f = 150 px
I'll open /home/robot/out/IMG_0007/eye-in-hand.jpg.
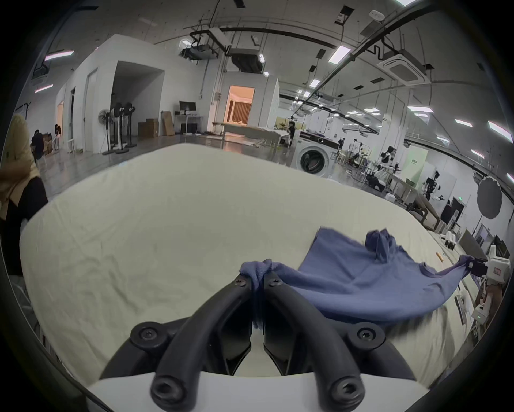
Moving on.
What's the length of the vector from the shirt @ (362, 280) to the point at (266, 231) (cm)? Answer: 23.0
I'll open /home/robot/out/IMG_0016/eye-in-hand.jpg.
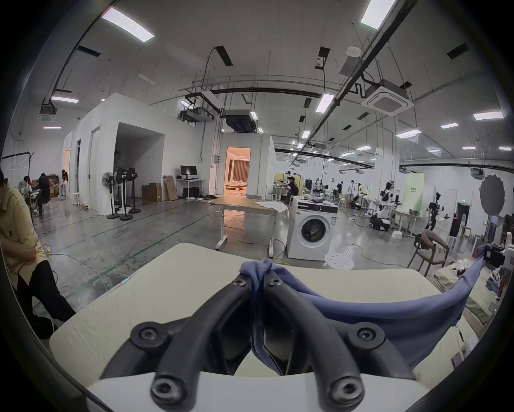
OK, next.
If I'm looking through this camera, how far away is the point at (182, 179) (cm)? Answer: 530.3
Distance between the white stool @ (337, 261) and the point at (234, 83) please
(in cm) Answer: 686.6
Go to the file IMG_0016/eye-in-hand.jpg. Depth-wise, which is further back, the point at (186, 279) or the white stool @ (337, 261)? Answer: white stool @ (337, 261)
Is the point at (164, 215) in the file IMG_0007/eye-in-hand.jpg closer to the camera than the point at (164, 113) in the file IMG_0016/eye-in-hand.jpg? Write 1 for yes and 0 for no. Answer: 1
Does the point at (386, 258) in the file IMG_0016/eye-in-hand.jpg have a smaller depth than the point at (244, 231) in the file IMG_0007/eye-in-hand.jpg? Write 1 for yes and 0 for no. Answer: 0
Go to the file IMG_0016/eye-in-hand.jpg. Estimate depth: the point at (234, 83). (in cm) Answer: 486.7
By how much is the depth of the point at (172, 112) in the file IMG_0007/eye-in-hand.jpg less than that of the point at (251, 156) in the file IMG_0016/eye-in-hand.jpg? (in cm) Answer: 239.6
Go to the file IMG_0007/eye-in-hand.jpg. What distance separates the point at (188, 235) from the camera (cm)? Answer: 28.4
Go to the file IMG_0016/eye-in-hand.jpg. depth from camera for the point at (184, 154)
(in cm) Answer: 535.3
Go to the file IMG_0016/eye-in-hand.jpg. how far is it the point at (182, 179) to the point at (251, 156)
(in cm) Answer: 310.6
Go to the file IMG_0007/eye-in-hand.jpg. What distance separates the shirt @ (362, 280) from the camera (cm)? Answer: 18.8
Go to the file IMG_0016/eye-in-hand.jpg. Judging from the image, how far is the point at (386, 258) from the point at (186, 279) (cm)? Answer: 312.4
